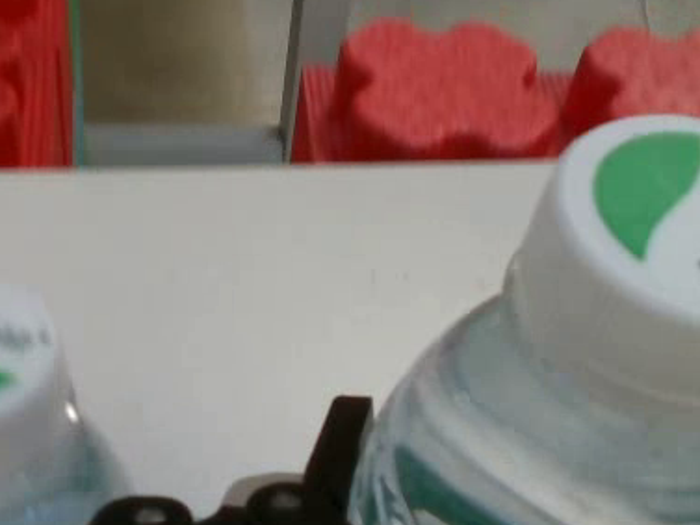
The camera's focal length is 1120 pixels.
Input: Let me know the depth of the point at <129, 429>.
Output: The depth is 16.1 in.
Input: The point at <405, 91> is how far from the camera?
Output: Its depth is about 25.9 in.
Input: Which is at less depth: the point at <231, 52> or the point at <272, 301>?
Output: The point at <272, 301> is nearer.
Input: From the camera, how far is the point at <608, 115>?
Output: Approximately 26.7 in.
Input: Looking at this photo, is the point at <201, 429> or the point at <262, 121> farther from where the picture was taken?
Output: The point at <262, 121> is further away.
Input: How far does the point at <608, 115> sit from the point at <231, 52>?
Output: They're about 36.5 in apart.
